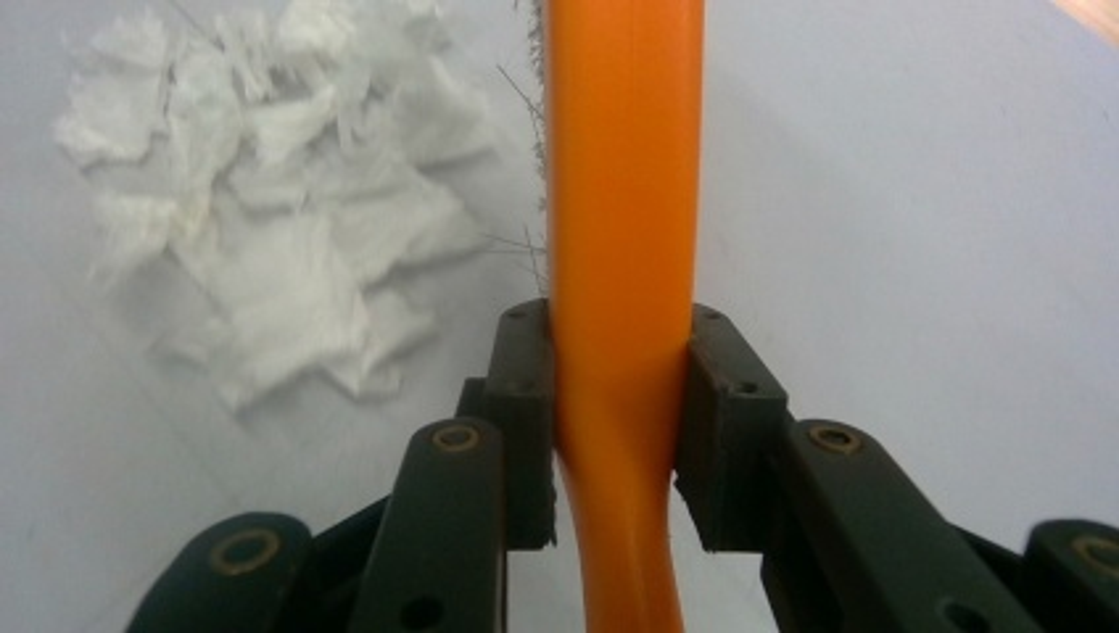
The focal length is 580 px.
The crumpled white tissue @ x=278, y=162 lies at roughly 20.4 cm from the camera.
